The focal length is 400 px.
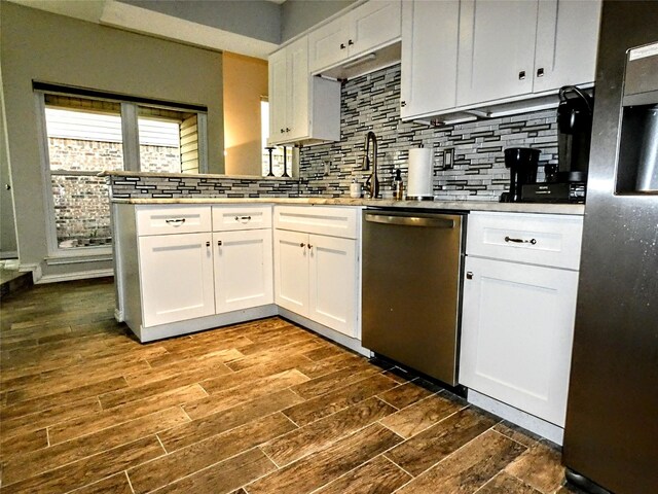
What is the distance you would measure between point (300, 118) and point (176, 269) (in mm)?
1470

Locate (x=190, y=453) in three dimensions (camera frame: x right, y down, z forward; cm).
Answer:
(-50, 75, 144)

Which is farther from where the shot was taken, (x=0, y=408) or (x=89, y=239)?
(x=89, y=239)

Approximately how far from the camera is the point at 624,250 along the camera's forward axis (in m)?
1.12

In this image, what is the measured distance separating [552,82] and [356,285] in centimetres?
133

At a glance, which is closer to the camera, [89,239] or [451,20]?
[451,20]

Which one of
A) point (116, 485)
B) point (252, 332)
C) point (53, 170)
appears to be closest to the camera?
point (116, 485)

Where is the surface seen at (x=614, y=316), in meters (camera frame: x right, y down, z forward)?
(0.83, 0.20, 1.15)

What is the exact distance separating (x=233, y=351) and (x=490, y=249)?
5.14 ft

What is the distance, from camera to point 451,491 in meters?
1.25

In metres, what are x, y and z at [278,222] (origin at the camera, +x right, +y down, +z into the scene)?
(-0.37, -0.17, 2.86)

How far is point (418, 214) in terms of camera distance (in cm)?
184

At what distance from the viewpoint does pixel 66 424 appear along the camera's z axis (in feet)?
5.31

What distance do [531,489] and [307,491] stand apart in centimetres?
71

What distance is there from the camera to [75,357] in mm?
2273

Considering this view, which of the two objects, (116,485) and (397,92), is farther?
(397,92)

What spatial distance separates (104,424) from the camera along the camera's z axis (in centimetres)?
162

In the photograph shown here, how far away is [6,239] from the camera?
5020mm

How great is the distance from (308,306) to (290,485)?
140 centimetres

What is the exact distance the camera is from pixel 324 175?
3328 millimetres

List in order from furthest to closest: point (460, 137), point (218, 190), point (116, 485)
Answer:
point (218, 190), point (460, 137), point (116, 485)

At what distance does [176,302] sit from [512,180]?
6.81ft

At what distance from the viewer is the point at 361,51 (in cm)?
247
